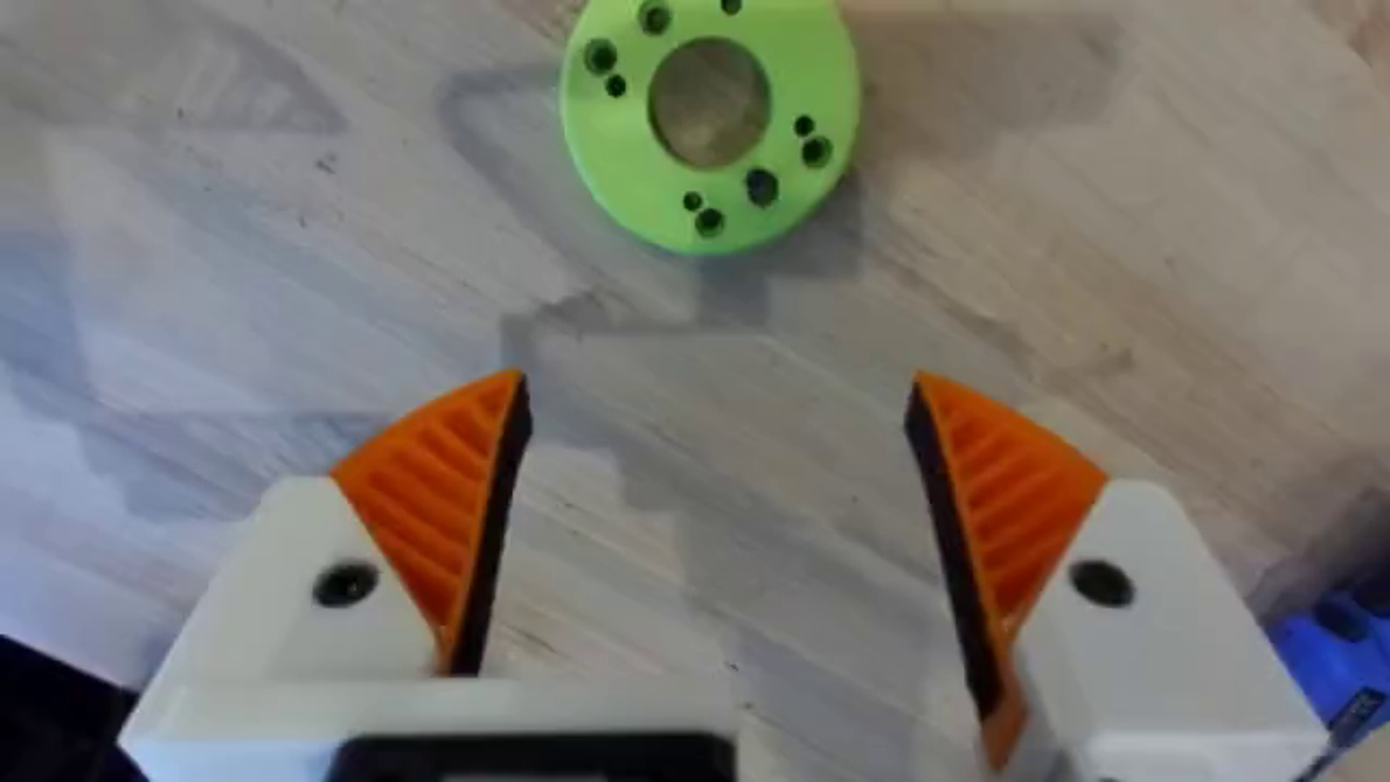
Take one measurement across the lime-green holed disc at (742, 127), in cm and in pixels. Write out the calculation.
Actual span ≈ 8.7 cm
Edge pixels: (565, 127), (856, 127)
Span in the image = 856 - 565 = 291 px
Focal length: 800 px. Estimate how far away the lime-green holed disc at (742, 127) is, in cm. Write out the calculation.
Distance = focal length × actual span / span in the image = 800 × 8.7 / 291 = 23.9 cm
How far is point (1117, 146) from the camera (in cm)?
26.0
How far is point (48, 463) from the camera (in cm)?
29.3
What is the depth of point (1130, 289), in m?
0.277
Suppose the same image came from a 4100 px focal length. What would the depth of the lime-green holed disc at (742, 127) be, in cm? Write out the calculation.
Distance = focal length × actual span / span in the image = 4100 × 8.7 / 291 = 122.6 cm
